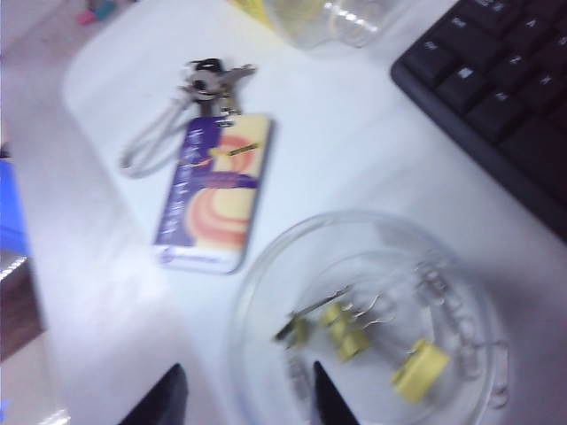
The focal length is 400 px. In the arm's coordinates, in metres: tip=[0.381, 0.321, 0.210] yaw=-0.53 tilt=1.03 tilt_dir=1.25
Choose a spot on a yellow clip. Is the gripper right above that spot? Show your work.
Yellow clip: pixel (423, 365)
Where the gripper would land: (353, 387)
Error right in the image: about 0.035 m
Error up in the image: about 0.009 m
Image right, in the arm's axes = (cos(yaw), sin(yaw)) = (cos(-0.53), sin(-0.53)) = (0.863, -0.506)
Image up, in the arm's axes = (-sin(yaw), cos(yaw)) = (0.506, 0.863)
Move = error right * image right + error up * image up = 0.035 * (0.863, -0.506) + 0.009 * (0.506, 0.863) = (0.035, -0.010) m
Goal = tip + move = (0.381, 0.321) + (0.035, -0.010) = (0.416, 0.311) m
Distance to move = sqrt(0.035^2 + (-0.010)^2) = 0.036 m
Lined up (within 0.02 m)? 0.036 >= 0.02, so no
